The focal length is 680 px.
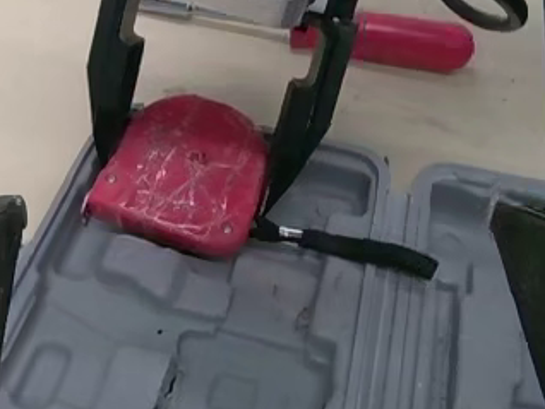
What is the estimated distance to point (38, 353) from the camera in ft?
0.720

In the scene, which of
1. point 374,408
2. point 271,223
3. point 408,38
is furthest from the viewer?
point 408,38

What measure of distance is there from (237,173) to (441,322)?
8.5 centimetres

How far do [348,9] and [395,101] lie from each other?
98 millimetres

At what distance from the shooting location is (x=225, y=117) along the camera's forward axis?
10.16 inches

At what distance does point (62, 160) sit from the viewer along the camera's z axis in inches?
11.15

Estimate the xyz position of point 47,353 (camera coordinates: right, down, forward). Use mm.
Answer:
(-74, 49, 220)

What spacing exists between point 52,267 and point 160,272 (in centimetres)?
3.9

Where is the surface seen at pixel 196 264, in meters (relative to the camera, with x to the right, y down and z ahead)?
(-0.028, 0.021, 0.243)

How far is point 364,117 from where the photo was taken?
30.2 cm

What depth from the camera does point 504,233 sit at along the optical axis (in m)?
0.103

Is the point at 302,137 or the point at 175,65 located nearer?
the point at 302,137

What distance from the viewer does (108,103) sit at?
0.238 meters

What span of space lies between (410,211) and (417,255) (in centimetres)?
2.1

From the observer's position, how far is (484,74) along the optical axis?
0.323m

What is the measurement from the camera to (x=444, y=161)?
28.7 centimetres

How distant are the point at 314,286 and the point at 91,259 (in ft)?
0.264

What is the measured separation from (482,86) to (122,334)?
0.200m

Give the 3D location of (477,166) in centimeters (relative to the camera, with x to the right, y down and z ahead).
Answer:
(7.8, -1.5, 26.6)

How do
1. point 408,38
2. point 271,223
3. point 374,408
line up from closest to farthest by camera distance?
point 374,408 < point 271,223 < point 408,38

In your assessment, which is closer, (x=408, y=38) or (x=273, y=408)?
(x=273, y=408)

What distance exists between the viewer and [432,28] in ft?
1.025

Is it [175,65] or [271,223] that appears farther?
[175,65]
